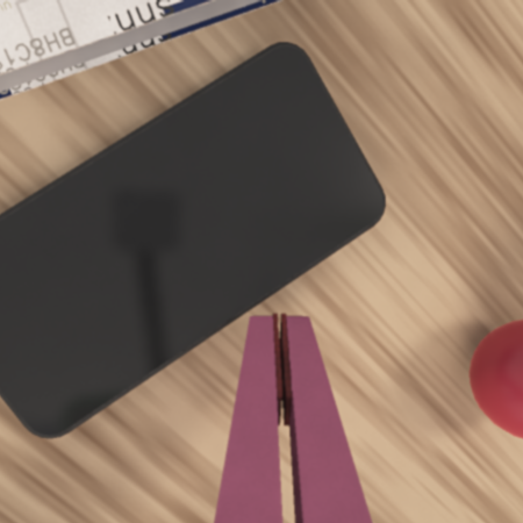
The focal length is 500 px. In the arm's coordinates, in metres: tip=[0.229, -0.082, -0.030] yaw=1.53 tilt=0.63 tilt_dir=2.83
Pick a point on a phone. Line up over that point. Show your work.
Phone: at (156, 242)
Going straight down, the gripper lands at: (270, 321)
Error right in the image ≈ -0.040 m
Error up in the image ≈ 0.028 m
Image right, in the arm's axes = (cos(yaw), sin(yaw)) = (cos(1.53), sin(1.53)) = (0.041, 0.999)
Image up, in the arm's axes = (-sin(yaw), cos(yaw)) = (-0.999, 0.041)
Move = error right × image right + error up × image up = -0.040 × (0.041, 0.999) + 0.028 × (-0.999, 0.041) = (-0.030, -0.039) m
Goal = tip + move = (0.229, -0.082) + (-0.030, -0.039) = (0.199, -0.121) m
Length of the move = √((-0.030)² + (-0.039)²) = 0.049 m
Lined up before moving (within 0.02 m)? 0.049 ≥ 0.02, so no
